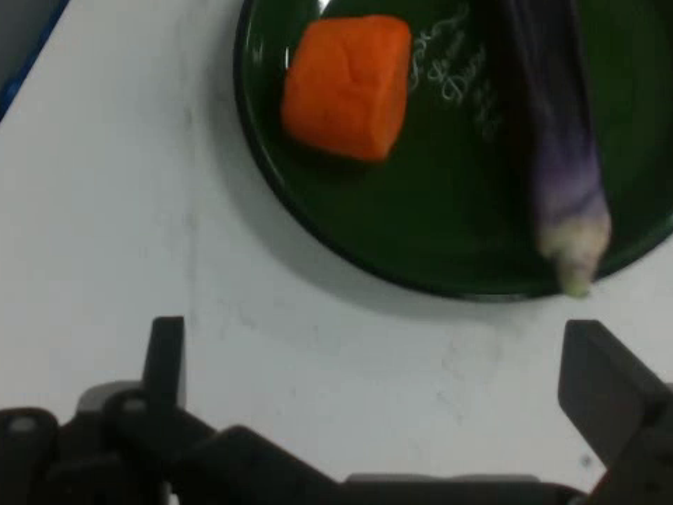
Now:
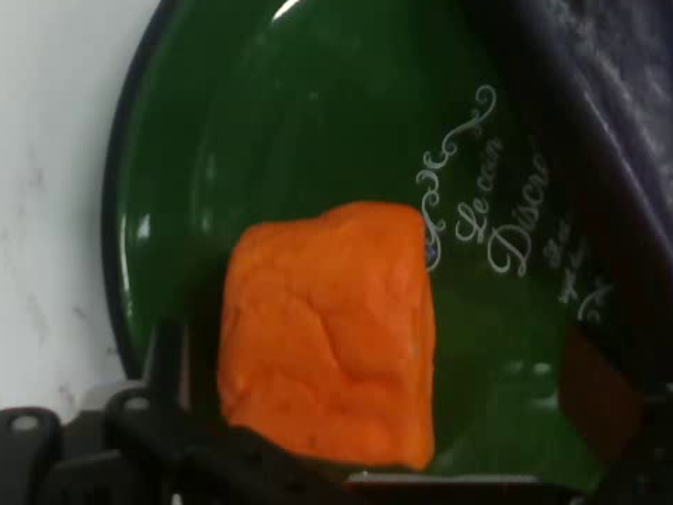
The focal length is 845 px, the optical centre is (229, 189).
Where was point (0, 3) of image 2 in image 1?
out of view
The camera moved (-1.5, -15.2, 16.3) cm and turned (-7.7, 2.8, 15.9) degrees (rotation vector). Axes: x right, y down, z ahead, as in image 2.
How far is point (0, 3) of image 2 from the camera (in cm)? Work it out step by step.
Same point in image 1: out of view, so can't triangulate
Depth by eye ≈ 26.6 cm
